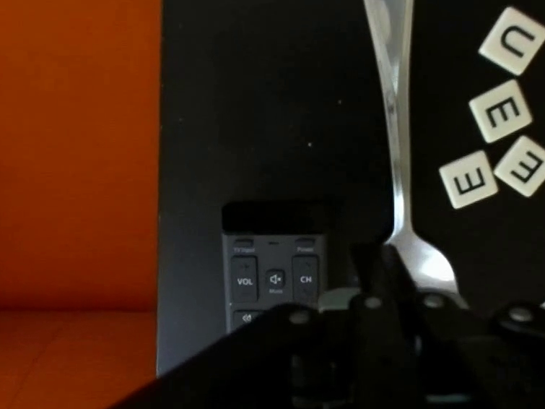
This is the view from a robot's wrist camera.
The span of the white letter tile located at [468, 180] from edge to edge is 1.9 cm.
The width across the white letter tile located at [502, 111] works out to 2.0 cm.
